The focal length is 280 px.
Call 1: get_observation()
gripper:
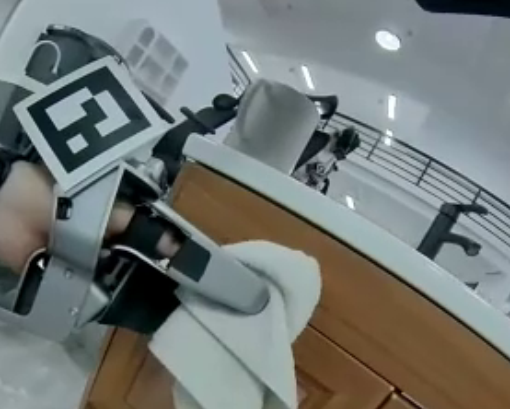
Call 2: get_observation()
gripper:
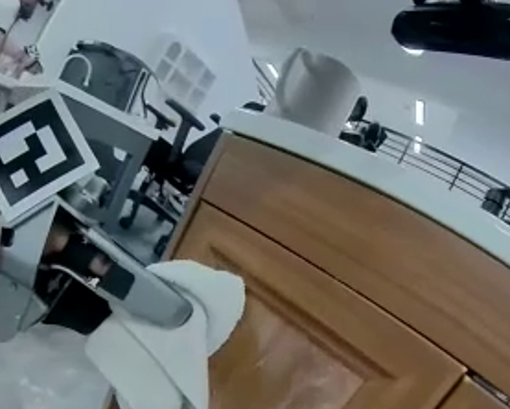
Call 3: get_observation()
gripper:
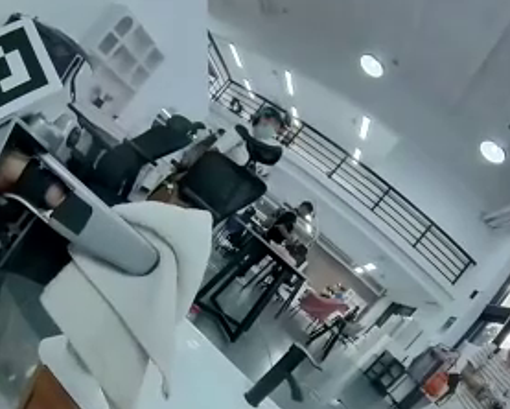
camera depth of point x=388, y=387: 4690 mm.
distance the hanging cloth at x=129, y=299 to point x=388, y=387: 6514 mm.
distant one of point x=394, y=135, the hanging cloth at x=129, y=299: Point x=394, y=135.
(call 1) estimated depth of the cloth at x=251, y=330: 170 mm.
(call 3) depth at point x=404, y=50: 5673 mm.
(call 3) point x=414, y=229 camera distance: 6370 mm.
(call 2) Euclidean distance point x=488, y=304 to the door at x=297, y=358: 157 mm.
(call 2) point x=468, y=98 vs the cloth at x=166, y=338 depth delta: 5607 mm.
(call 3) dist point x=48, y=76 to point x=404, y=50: 7275 mm.
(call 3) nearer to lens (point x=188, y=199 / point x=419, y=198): Point x=188, y=199.
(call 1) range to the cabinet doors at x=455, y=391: 170 mm.
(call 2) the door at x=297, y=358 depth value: 211 mm.
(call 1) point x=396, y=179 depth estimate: 6329 mm.
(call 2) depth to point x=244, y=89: 5437 mm.
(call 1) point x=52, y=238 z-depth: 122 mm.
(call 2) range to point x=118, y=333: 183 mm.
